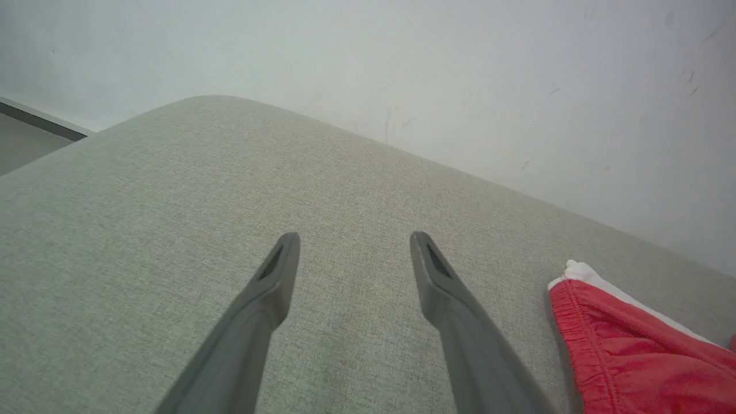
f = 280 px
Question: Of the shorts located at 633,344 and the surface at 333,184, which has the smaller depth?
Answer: shorts located at 633,344

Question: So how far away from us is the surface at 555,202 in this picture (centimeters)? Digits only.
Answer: 53.2

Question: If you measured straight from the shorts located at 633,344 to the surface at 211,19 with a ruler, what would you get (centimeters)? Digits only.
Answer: 70.3

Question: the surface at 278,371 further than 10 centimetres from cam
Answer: Yes

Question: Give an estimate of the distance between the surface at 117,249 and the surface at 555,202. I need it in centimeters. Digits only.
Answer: 63.2

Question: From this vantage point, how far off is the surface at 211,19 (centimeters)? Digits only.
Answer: 50.1

